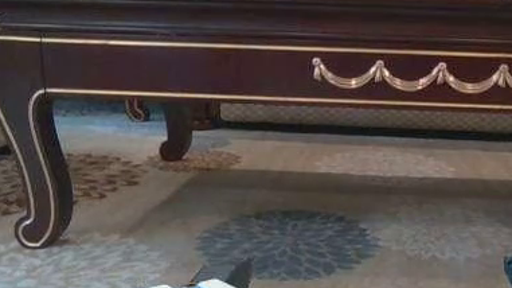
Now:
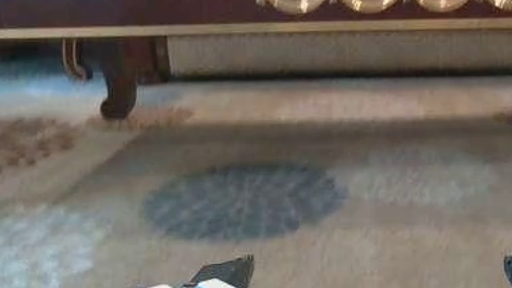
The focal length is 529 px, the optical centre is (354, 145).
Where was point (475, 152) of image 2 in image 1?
[495, 215]
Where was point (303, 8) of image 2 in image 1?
[352, 84]
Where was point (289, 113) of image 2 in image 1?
[327, 165]
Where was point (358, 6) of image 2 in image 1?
[398, 84]
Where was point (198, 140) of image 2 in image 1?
[245, 185]
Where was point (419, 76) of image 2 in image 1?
[450, 136]
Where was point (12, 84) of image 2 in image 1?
[78, 119]
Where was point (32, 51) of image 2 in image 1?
hidden
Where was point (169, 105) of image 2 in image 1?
[219, 150]
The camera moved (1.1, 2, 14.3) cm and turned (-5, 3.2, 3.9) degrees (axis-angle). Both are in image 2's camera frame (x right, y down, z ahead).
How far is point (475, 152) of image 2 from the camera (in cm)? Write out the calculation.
Same point in image 1: (495, 215)
Lens distortion: small
Without the rotation = (495, 215) rotated by (5, -3.2, -3.9) degrees = (466, 159)
Parallax in x = 466 - 475 = -9 px, too small to triangulate
Depth by eye ≈ 120.7 cm
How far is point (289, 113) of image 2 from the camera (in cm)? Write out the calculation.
Same point in image 1: (327, 165)
Lens distortion: small
Without the rotation = (327, 165) rotated by (5, -3.2, -3.9) degrees = (297, 122)
Parallax in y = 122 - 113 = 9 px, too small to triangulate
Depth by eye ≈ 159.4 cm
